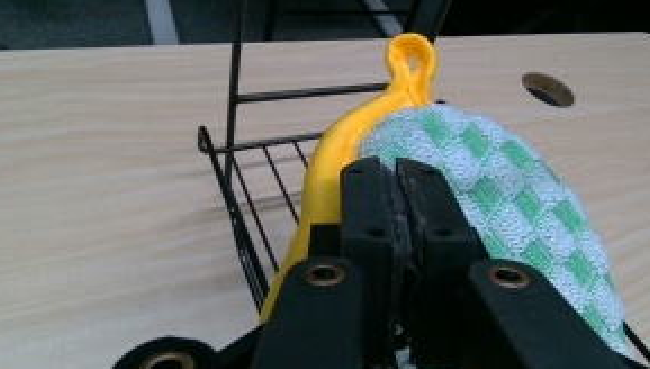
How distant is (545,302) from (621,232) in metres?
0.311

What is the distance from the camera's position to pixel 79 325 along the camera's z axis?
0.217 metres

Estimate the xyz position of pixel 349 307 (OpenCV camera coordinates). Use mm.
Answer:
(3, 16, 64)

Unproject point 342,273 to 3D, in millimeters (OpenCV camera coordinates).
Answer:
(3, 13, 72)

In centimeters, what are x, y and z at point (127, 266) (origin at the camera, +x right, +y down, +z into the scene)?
(-9.5, 3.9, 23.9)

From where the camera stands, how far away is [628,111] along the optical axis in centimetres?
43.3

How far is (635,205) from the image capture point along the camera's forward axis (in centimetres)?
34.4

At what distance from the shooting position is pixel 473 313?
70 mm

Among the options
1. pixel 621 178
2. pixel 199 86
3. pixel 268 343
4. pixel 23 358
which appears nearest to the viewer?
pixel 268 343

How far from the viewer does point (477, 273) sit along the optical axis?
72mm

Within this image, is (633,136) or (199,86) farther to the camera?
(633,136)

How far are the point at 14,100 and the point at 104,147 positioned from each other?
0.066 metres

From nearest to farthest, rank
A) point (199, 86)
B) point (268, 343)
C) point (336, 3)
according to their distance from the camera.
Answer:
point (268, 343)
point (199, 86)
point (336, 3)

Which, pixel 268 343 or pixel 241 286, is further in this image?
pixel 241 286

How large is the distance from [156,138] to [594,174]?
31.3 cm

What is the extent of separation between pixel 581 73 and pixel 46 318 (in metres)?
0.475

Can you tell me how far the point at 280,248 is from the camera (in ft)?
0.861

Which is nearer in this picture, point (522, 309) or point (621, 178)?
point (522, 309)

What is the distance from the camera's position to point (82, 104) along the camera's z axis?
1.001 ft

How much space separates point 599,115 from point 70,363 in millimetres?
427

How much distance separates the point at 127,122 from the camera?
0.302 m

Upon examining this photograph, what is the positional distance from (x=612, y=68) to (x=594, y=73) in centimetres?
3.3

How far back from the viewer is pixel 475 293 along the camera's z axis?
0.225ft
